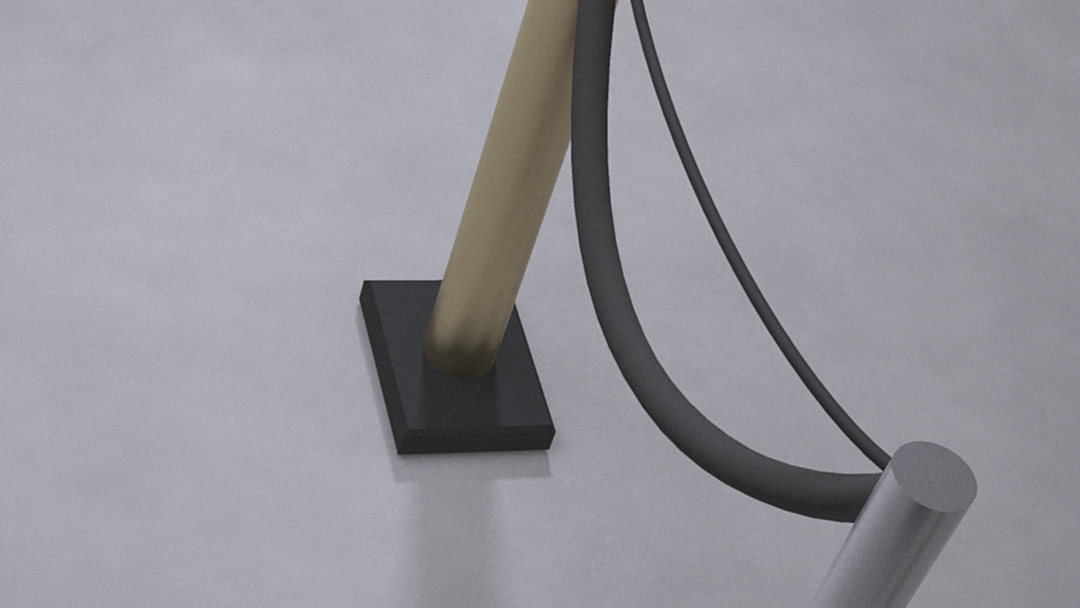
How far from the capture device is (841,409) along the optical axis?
0.511 meters

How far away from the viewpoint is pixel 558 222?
2.946 ft

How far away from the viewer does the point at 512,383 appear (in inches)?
31.56

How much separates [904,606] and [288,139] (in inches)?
18.56

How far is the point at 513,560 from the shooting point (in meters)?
0.759

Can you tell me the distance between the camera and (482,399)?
79.2cm

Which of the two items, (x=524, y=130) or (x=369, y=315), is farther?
(x=369, y=315)

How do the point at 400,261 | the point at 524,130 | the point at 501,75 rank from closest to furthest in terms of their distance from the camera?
the point at 524,130, the point at 400,261, the point at 501,75

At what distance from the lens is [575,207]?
66.9cm

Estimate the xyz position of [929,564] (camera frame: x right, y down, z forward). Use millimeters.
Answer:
(92, 61, 478)

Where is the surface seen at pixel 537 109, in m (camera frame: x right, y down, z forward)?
(-0.001, -0.067, 0.701)

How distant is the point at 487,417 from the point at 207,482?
11.1 centimetres

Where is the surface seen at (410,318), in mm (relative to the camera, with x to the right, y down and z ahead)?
(-52, 6, 813)

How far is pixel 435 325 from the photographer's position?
2.585ft

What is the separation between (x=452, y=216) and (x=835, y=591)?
42.1 centimetres

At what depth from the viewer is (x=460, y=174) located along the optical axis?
90.4 cm

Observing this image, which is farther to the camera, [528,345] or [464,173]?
[464,173]

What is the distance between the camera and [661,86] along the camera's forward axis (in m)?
0.614

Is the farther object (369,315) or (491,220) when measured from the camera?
(369,315)

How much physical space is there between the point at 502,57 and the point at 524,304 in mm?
165

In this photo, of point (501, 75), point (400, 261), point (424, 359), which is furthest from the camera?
point (501, 75)

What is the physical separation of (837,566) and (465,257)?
0.295 metres

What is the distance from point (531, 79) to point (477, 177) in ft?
0.188
